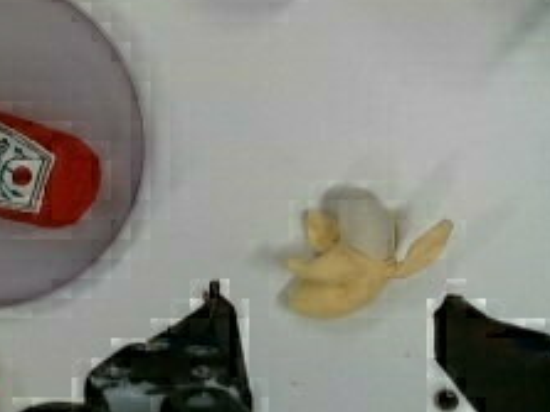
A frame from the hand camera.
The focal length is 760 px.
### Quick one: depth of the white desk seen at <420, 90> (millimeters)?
Roughly 599 mm.

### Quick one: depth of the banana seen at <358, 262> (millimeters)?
Roughly 588 mm.

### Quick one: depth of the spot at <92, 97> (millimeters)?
Roughly 568 mm.

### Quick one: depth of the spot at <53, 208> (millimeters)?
Roughly 504 mm.

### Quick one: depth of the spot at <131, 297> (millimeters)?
Roughly 573 mm.

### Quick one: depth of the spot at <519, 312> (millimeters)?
Roughly 606 mm.

